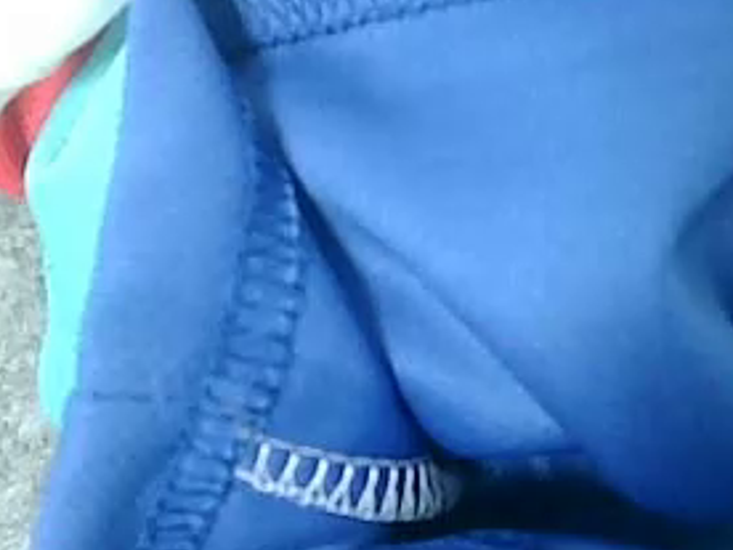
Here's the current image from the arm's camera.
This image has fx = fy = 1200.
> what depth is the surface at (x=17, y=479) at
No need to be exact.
About 18 cm.
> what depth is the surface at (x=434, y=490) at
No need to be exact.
About 13 cm.
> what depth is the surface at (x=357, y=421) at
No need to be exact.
About 12 cm.
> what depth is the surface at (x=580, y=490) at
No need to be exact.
About 13 cm.
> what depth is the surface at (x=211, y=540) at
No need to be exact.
About 12 cm.
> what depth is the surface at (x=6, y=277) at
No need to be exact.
About 19 cm.
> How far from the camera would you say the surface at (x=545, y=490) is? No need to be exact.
About 13 cm.
